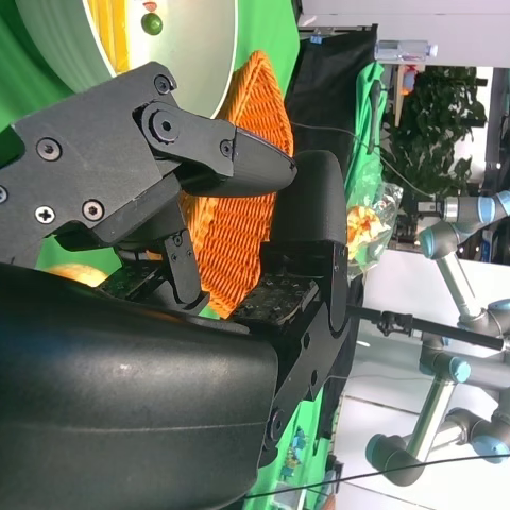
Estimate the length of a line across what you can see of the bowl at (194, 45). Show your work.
Actual size ≈ 14.0 cm
Opposite edges: (46, 58), (234, 58)
Size in the image = 234 - 46 = 188 px
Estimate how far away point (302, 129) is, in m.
1.15
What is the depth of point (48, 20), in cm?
24.1
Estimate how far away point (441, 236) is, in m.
1.60
